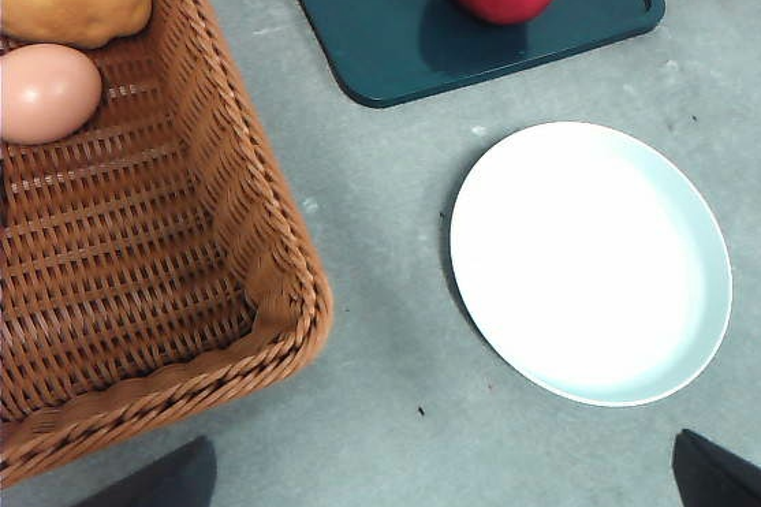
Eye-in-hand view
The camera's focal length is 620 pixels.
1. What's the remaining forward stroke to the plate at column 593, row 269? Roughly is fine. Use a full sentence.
The along-axis distance from the fingertips to the plate at column 593, row 269 works out to 271 millimetres.
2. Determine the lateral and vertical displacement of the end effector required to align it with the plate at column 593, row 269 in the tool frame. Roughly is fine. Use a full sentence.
In the tool frame, pointing the fingers straight at the plate at column 593, row 269 calls for a shift of 92 millimetres right and 48 millimetres down.
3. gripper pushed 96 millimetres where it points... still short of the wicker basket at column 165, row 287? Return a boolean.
true
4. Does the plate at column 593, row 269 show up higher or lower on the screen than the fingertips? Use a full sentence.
In the picture, the plate at column 593, row 269 appears higher than the fingertips.
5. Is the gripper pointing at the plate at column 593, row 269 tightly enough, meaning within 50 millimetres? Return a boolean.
false
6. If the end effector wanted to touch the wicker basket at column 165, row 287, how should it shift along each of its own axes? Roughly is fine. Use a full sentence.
Measured from the fingertips in the end effector's frame, the wicker basket at column 165, row 287 lies 149 millimetres left, 37 millimetres down and 204 millimetres forward.
